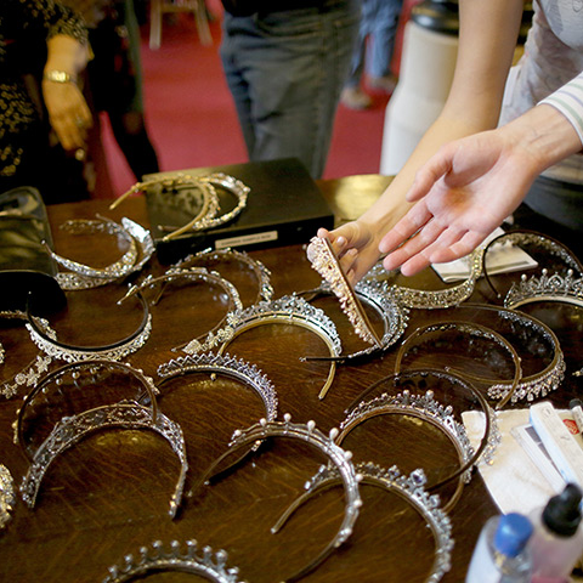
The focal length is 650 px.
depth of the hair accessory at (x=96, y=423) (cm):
64
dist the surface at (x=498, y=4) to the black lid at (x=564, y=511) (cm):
56
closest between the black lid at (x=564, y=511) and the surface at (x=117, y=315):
black lid at (x=564, y=511)
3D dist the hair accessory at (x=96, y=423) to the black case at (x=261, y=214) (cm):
36
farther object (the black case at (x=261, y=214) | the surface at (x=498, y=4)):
black case at (x=261, y=214)
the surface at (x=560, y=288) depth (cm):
75
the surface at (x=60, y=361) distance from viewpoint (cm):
70
